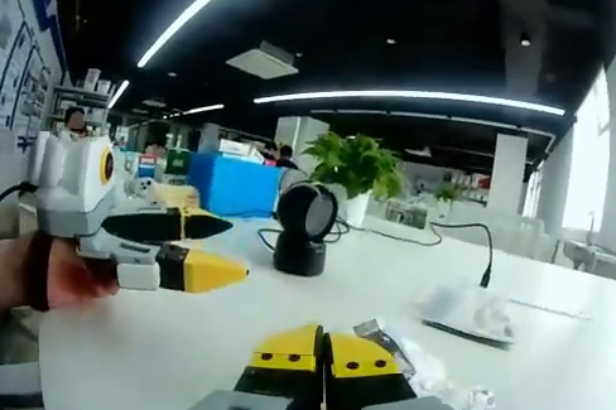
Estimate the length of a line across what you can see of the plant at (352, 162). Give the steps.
Physical size: about 20.7 cm
Endpoints: (350, 197), (355, 136)
Size in the image = sqrt((355 - 350)^2 + (197 - 136)^2) = 61 px
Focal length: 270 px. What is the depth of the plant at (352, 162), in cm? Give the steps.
Depth = focal length * physical size / size in the image = 270 * 20.7 / 61 = 91.6 cm
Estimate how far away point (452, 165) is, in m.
5.134
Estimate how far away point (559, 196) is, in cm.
332.0
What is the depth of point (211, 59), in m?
3.934
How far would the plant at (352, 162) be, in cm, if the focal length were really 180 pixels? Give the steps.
Depth = focal length * physical size / size in the image = 180 * 20.7 / 61 = 61.1 cm
